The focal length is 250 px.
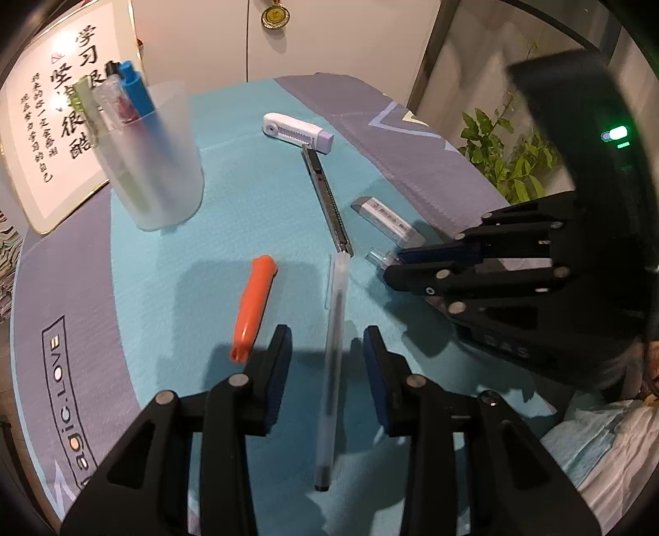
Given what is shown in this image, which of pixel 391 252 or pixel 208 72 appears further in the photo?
pixel 208 72

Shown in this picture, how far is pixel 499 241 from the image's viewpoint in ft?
0.395

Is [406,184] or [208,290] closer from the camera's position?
[208,290]

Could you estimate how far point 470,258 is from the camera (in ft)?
0.426

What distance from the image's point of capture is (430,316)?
15.8 centimetres

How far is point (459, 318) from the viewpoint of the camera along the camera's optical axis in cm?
9.3

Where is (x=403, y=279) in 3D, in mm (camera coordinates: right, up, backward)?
(44, -6, -149)

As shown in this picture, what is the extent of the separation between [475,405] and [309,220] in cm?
15.8

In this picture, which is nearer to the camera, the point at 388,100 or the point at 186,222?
the point at 186,222

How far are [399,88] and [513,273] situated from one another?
2.705ft

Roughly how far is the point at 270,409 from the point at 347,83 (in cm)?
46.0

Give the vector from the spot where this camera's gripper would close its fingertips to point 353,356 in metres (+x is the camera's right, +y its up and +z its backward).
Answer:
(0.013, -0.016, -0.009)

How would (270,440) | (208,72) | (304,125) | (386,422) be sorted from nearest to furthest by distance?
(386,422) < (270,440) < (304,125) < (208,72)

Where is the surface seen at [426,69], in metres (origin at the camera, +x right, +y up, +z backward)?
(0.316, 0.663, -0.600)

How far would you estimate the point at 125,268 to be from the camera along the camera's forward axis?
14.3 cm

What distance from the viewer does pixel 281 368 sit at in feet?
0.311

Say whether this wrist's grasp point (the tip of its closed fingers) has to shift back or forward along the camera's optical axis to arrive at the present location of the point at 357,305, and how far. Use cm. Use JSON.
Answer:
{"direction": "forward", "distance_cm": 2.6}

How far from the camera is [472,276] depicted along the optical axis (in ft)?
0.342

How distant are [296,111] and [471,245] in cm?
26.2

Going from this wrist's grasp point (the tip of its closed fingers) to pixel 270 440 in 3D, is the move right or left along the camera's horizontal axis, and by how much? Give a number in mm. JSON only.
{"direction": "left", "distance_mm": 32}

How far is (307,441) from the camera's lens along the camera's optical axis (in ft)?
0.365

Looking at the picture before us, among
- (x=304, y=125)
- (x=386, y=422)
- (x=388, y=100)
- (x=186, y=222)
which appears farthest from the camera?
(x=388, y=100)

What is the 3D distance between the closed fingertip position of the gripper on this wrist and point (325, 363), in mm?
19

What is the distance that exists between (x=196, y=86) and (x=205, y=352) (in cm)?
58.0

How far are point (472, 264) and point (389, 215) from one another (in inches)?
3.06

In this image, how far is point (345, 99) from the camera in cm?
30.6

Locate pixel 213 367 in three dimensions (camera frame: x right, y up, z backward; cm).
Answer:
(-6.7, -5.5, -12.4)
